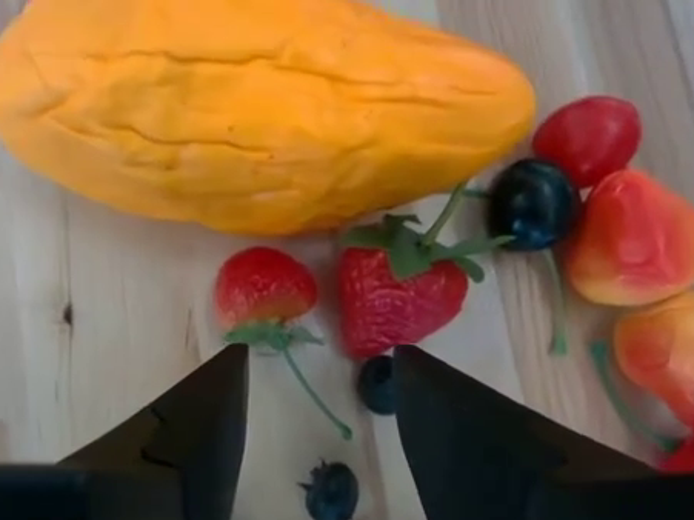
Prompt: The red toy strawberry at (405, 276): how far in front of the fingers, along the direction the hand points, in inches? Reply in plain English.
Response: Counting only the direction the gripper points, the red toy strawberry at (405, 276) is ahead of the jaw tips by 0.5 inches.

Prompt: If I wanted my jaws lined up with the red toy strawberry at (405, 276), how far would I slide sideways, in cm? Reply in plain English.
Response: Seen from the wrist camera, the red toy strawberry at (405, 276) is offset from the fingertips by 2.0 centimetres right.

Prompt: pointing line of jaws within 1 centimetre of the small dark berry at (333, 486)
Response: No.

